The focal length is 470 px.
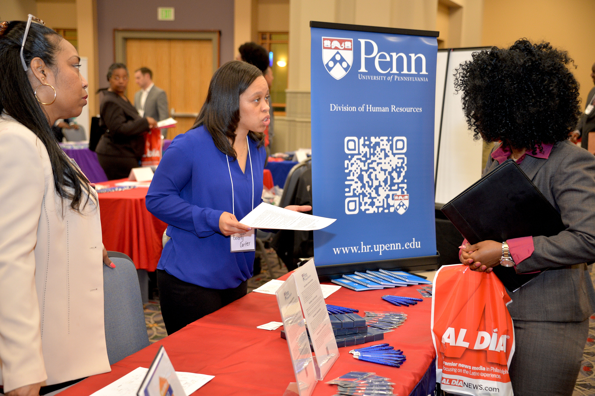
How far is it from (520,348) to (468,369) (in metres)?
0.22

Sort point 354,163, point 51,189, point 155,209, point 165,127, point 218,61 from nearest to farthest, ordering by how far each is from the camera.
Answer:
point 51,189, point 155,209, point 354,163, point 165,127, point 218,61

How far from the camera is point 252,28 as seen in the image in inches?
404

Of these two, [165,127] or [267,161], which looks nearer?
[267,161]

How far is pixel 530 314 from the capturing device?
1452 mm

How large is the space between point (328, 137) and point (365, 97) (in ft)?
0.81

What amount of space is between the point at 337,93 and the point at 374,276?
2.55ft

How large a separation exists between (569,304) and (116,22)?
10926 millimetres

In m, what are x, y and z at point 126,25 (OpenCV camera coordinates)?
(-3.78, -3.81, 10.32)

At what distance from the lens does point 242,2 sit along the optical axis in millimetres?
10023

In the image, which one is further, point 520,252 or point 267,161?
point 267,161

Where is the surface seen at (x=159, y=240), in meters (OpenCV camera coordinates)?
(-1.06, 0.33, 3.60)

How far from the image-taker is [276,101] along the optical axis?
1089 centimetres

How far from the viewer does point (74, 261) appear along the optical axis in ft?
3.74

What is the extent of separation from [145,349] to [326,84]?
3.98 ft

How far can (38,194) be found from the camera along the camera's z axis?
101 cm

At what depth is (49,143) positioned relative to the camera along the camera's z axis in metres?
1.09

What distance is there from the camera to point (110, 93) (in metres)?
4.33

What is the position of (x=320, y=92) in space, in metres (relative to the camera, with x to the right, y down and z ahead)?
(0.09, -0.43, 1.92)

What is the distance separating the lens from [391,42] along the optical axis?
204cm

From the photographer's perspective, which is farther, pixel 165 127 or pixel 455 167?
pixel 165 127

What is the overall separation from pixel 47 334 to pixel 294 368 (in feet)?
1.93

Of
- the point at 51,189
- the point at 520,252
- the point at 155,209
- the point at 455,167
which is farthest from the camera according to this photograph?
the point at 455,167
